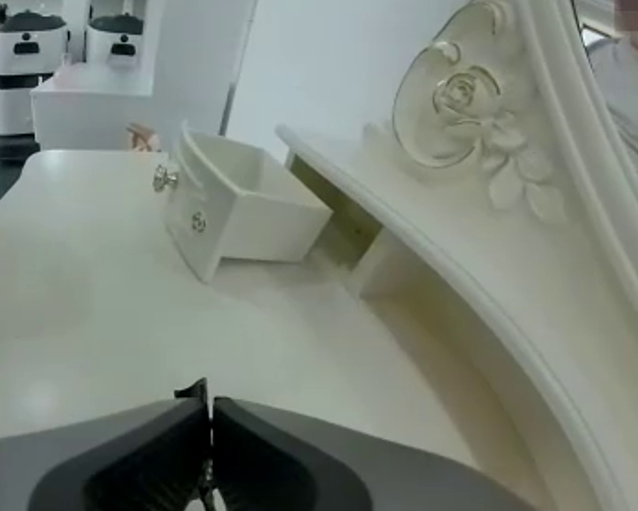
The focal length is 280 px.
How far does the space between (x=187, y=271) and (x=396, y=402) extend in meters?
0.205

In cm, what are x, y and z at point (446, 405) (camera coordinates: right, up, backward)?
(12.5, -13.2, -24.5)

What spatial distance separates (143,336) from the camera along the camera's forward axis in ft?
0.497

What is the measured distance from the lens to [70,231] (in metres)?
0.178

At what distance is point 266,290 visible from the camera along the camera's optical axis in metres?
0.241

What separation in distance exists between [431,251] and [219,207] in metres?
0.161

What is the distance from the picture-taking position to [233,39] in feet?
2.402

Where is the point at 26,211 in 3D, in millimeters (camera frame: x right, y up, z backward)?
(-272, 50, -165)

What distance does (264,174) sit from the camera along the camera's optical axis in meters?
0.335

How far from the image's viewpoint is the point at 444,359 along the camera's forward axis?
0.952 feet

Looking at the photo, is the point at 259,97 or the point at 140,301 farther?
the point at 259,97

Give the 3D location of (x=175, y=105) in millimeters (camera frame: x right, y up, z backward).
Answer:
(-424, 500, -749)

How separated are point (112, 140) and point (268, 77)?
0.529 metres

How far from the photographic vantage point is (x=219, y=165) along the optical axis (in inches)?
12.08

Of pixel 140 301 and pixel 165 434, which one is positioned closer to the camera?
pixel 165 434

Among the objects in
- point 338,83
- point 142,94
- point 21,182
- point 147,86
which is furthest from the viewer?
point 147,86

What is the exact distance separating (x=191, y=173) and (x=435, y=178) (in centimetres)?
24.8

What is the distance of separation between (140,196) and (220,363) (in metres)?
0.217

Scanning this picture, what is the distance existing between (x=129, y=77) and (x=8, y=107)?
52.42 inches

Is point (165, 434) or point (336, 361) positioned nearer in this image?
point (165, 434)

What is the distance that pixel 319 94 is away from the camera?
0.526 meters

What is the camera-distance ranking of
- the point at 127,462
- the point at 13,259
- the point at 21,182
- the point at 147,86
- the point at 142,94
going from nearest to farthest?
the point at 127,462 < the point at 13,259 < the point at 21,182 < the point at 142,94 < the point at 147,86

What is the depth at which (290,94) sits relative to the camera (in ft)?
1.971
